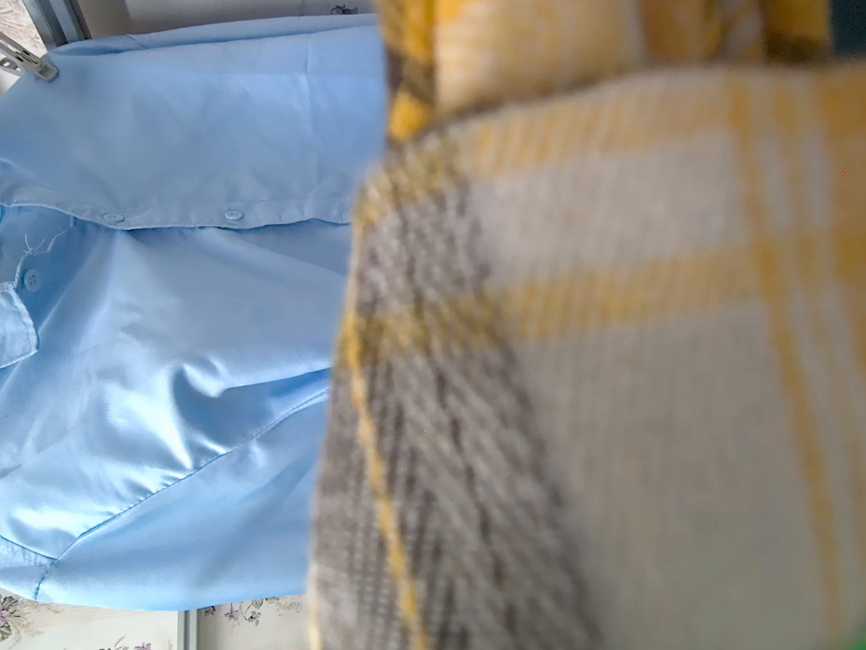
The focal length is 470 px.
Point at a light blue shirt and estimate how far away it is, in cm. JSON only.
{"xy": [118, 382], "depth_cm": 29.0}
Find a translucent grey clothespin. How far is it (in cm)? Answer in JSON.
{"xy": [19, 59], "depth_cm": 37.7}
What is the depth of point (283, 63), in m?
0.375
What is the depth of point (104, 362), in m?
0.298
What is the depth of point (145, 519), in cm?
29.2
